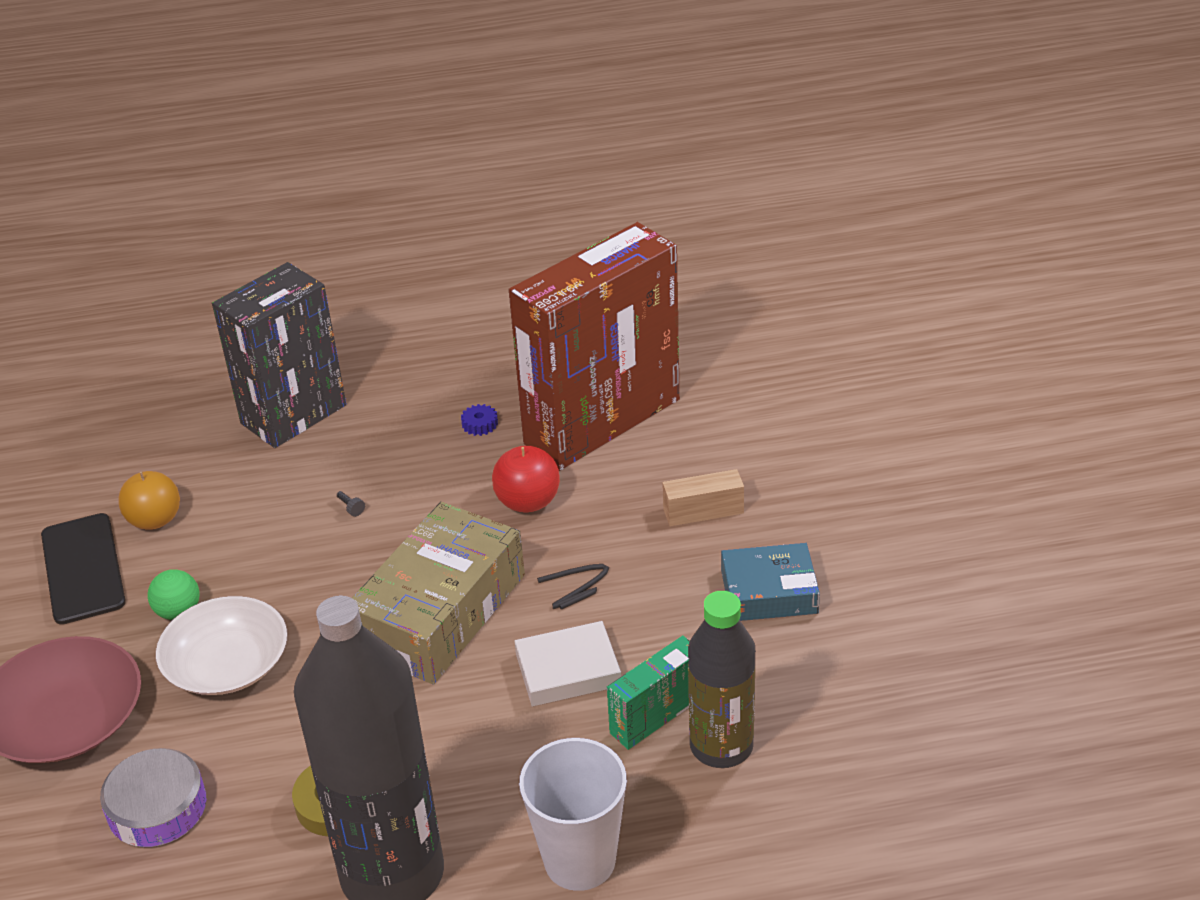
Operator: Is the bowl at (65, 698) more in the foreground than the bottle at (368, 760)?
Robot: nope
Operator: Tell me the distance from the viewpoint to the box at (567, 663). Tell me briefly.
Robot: Close to 5.1 ft.
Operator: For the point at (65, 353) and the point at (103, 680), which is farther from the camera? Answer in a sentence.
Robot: I think the point at (65, 353).
